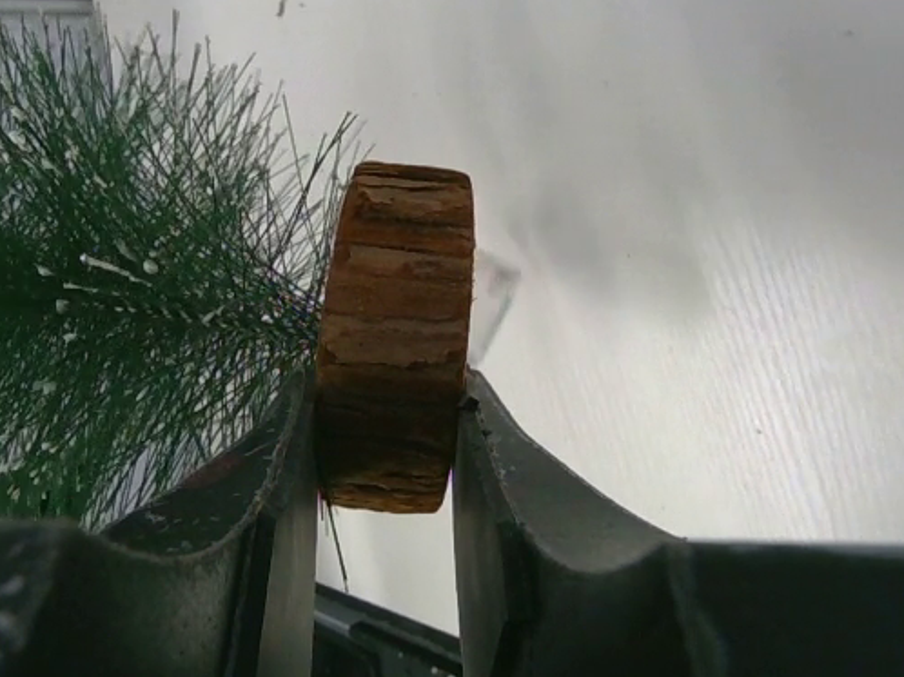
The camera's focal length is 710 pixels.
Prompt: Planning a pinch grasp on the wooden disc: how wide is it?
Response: 2.6 centimetres

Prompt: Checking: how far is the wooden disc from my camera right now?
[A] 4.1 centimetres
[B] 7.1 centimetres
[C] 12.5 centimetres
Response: [C] 12.5 centimetres

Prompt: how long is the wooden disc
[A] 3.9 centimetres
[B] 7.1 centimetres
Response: [B] 7.1 centimetres

